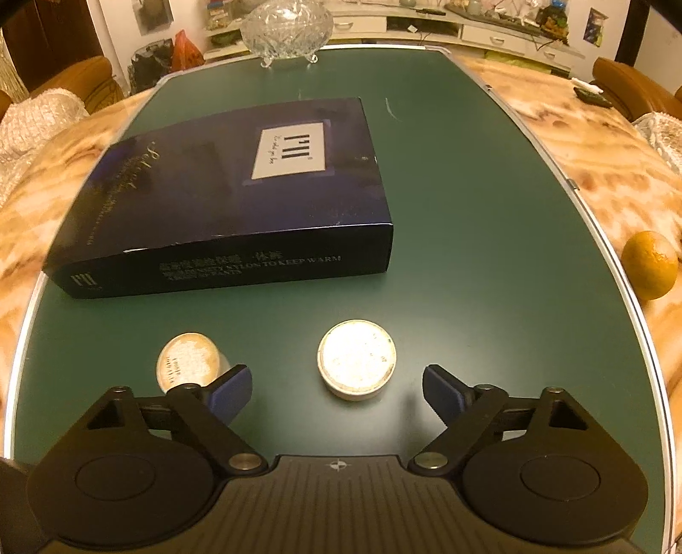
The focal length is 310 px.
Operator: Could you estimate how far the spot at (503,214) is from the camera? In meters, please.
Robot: Roughly 0.243m.
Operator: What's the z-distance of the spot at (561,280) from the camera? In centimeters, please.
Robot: Approximately 20.9cm.
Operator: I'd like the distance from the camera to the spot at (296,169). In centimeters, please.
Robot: Its depth is about 20.3cm.
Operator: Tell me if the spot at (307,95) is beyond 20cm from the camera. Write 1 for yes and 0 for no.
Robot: 1
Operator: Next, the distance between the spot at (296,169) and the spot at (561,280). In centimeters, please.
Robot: 21.9cm or so.
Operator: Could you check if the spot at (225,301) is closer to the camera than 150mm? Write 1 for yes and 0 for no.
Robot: 0
